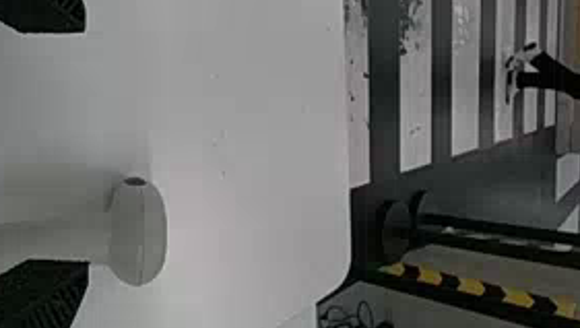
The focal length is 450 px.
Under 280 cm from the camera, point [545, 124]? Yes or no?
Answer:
No.
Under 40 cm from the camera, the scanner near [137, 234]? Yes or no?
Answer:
Yes.
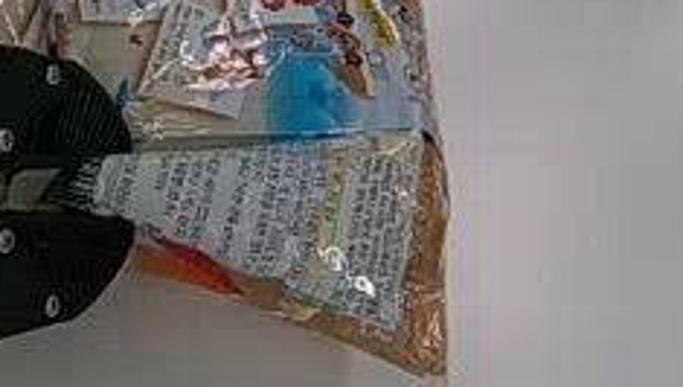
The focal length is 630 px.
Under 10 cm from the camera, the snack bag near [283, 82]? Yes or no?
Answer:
No.
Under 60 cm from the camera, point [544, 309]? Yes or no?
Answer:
Yes.
